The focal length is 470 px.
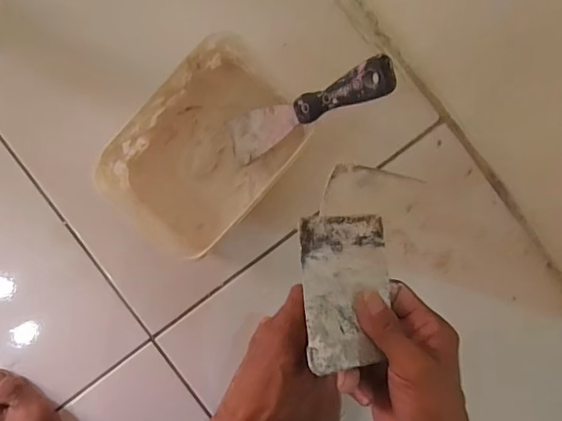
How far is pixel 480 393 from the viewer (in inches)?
20.00

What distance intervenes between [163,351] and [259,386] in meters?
0.203

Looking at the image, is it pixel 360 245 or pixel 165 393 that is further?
pixel 165 393

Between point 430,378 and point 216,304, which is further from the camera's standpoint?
point 216,304

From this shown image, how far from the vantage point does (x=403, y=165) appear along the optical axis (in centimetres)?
51.2

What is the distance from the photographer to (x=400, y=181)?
1.180 feet

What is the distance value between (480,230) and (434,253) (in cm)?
5.4

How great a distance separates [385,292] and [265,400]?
0.118 meters

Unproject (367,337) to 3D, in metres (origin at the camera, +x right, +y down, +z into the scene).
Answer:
(0.061, 0.090, 0.328)

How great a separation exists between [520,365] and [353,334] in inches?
11.57

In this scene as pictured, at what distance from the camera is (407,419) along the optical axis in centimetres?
30.3

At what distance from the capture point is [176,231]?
0.488 m

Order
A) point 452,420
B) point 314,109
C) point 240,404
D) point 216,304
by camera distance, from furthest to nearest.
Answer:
point 216,304 → point 314,109 → point 240,404 → point 452,420

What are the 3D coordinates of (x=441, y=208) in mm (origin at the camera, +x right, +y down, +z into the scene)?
(172, -2, 510)

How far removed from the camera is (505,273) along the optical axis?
0.508 metres

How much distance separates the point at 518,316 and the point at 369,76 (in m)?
0.327

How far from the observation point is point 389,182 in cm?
35.3

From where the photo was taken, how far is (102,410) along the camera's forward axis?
517mm

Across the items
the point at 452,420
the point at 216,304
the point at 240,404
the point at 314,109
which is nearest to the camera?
the point at 452,420

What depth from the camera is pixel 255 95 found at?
48.9cm

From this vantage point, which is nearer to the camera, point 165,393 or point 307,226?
point 307,226

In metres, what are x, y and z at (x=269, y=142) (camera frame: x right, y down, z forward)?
(-0.011, -0.067, 0.460)

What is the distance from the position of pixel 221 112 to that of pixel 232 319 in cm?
22.4
